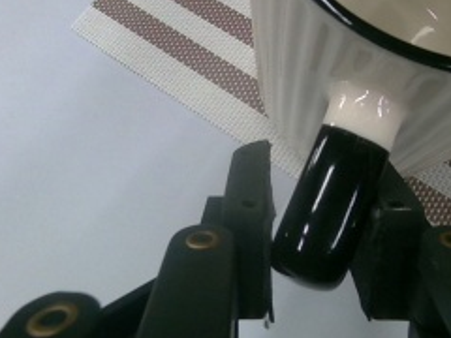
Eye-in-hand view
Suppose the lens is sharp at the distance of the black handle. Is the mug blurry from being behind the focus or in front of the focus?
behind the focus
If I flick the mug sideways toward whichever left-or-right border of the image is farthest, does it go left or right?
left
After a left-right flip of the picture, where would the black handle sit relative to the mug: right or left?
right
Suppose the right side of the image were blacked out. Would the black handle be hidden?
yes
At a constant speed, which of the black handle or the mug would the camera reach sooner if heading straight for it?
the black handle
